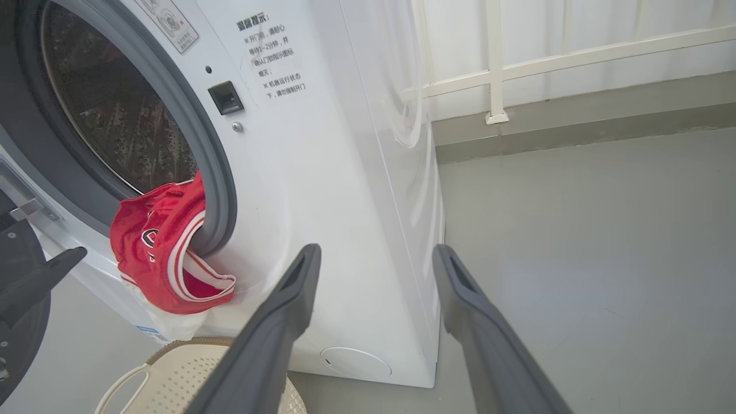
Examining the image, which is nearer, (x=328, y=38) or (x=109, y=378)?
(x=328, y=38)

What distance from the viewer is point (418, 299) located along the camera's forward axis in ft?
1.079

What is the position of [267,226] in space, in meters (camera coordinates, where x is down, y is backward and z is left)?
(0.021, -0.277, 0.097)

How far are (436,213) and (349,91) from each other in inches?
15.99

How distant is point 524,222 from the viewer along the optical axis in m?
0.630

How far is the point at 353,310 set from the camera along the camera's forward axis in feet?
0.986

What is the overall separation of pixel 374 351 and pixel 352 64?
1.033 ft

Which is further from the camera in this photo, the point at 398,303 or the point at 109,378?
the point at 109,378

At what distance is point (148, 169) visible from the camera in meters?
0.476

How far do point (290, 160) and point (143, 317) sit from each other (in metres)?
0.489

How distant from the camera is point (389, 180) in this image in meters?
0.249

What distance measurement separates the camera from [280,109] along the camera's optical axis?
181mm

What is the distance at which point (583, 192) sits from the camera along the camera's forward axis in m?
0.647

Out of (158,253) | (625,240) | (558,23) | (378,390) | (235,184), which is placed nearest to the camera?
(235,184)

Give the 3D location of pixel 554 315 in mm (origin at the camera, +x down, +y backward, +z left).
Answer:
(175, -447, -299)

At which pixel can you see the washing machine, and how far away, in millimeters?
(322, 173), 203 millimeters

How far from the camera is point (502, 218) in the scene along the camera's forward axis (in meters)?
0.660

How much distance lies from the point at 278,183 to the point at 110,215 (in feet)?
1.031
